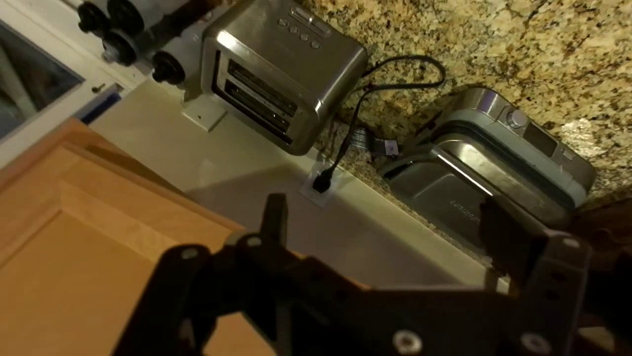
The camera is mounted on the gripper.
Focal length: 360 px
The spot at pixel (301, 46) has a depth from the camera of 64 cm.
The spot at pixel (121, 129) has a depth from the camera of 72 cm.
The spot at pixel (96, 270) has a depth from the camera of 34 cm.
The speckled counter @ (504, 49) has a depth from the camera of 59 cm.
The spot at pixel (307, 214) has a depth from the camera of 78 cm.
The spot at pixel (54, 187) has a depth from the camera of 34 cm.
